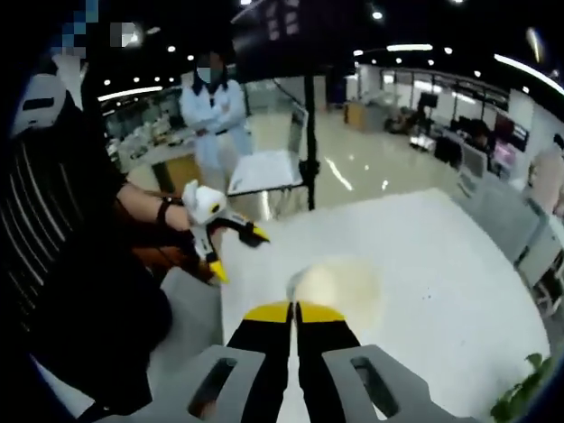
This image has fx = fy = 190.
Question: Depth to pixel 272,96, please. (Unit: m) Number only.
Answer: 5.08

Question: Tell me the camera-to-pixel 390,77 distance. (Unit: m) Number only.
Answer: 3.76

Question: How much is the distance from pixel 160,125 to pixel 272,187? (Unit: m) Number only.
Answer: 6.35

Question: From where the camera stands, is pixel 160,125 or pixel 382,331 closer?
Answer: pixel 382,331

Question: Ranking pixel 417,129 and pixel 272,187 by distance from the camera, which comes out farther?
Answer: pixel 417,129

